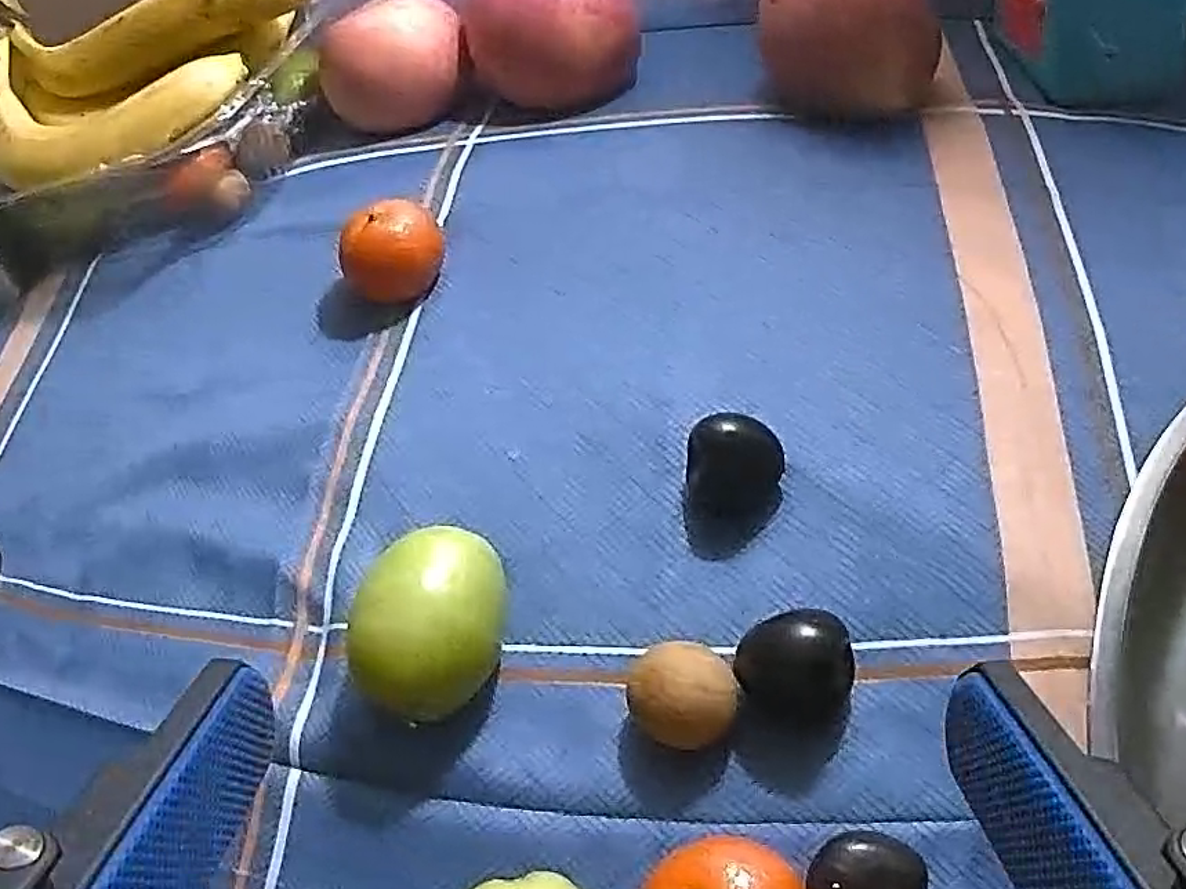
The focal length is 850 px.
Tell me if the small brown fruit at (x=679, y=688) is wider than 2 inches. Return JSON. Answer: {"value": false}
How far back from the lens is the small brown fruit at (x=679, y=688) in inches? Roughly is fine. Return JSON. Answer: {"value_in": 7}
